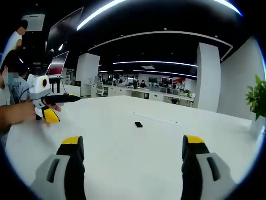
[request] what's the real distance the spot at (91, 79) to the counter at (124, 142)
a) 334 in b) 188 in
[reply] b
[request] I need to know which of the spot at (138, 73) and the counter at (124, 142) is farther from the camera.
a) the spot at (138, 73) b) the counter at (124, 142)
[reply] a
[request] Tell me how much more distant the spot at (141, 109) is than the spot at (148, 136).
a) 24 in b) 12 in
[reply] b
